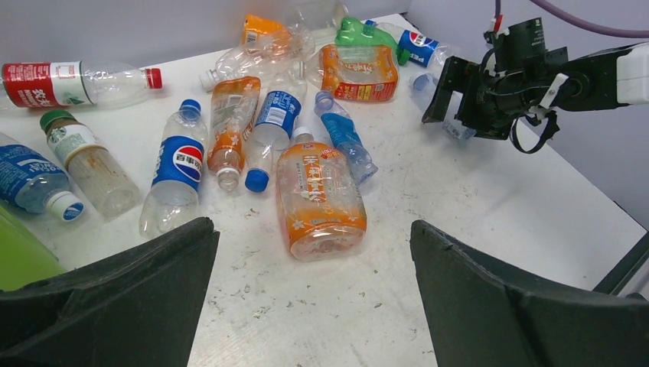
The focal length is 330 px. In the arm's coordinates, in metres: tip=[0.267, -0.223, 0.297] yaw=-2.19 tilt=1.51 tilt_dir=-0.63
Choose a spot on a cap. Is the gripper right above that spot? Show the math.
Cap: at (63, 206)
Going straight down, the gripper lands at: (270, 343)
Gap right in the image ~ -0.253 m
Gap up in the image ~ 0.126 m
Image right, in the arm's axes = (cos(yaw), sin(yaw)) = (cos(-2.19), sin(-2.19)) = (-0.580, -0.814)
Image up, in the arm's axes = (-sin(yaw), cos(yaw)) = (0.814, -0.580)
Move = gap right * image right + gap up * image up = -0.253 * (-0.580, -0.814) + 0.126 * (0.814, -0.580) = (0.249, 0.133) m
New position = tip + move = (0.267, -0.223) + (0.249, 0.133) = (0.516, -0.090) m
Length of the move = sqrt(0.249**2 + 0.133**2) = 0.282 m
Lined up (within 0.02 m)? 0.282 >= 0.02, so no
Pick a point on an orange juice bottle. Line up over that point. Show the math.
Orange juice bottle: at (323, 217)
Going straight down, the gripper lands at: (270, 343)
Gap right in the image ~ 0.045 m
Gap up in the image ~ 0.129 m
Image right, in the arm's axes = (cos(yaw), sin(yaw)) = (cos(-2.19), sin(-2.19)) = (-0.580, -0.814)
Image up, in the arm's axes = (-sin(yaw), cos(yaw)) = (0.814, -0.580)
Move = gap right * image right + gap up * image up = 0.045 * (-0.580, -0.814) + 0.129 * (0.814, -0.580) = (0.079, -0.111) m
New position = tip + move = (0.267, -0.223) + (0.079, -0.111) = (0.346, -0.334) m
Length of the move = sqrt(0.079**2 + (-0.111)**2) = 0.136 m
Lined up already (within 0.02 m)? 0.136 >= 0.02, so no
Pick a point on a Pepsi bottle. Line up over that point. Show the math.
Pepsi bottle: at (170, 209)
Going straight down, the gripper lands at: (270, 343)
Gap right in the image ~ -0.136 m
Gap up in the image ~ 0.132 m
Image right, in the arm's axes = (cos(yaw), sin(yaw)) = (cos(-2.19), sin(-2.19)) = (-0.580, -0.814)
Image up, in the arm's axes = (-sin(yaw), cos(yaw)) = (0.814, -0.580)
Move = gap right * image right + gap up * image up = -0.136 * (-0.580, -0.814) + 0.132 * (0.814, -0.580) = (0.186, 0.034) m
New position = tip + move = (0.267, -0.223) + (0.186, 0.034) = (0.453, -0.189) m
Length of the move = sqrt(0.186**2 + 0.034**2) = 0.189 m
Lined up already (within 0.02 m)? 0.189 >= 0.02, so no
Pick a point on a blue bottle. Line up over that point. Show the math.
Blue bottle: at (332, 114)
Going straight down, the gripper lands at: (270, 343)
Gap right in the image ~ 0.058 m
Gap up in the image ~ 0.314 m
Image right, in the arm's axes = (cos(yaw), sin(yaw)) = (cos(-2.19), sin(-2.19)) = (-0.580, -0.814)
Image up, in the arm's axes = (-sin(yaw), cos(yaw)) = (0.814, -0.580)
Move = gap right * image right + gap up * image up = 0.058 * (-0.580, -0.814) + 0.314 * (0.814, -0.580) = (0.222, -0.229) m
New position = tip + move = (0.267, -0.223) + (0.222, -0.229) = (0.489, -0.452) m
Length of the move = sqrt(0.222**2 + (-0.229)**2) = 0.319 m
Lined up already (within 0.02 m)? 0.319 >= 0.02, so no
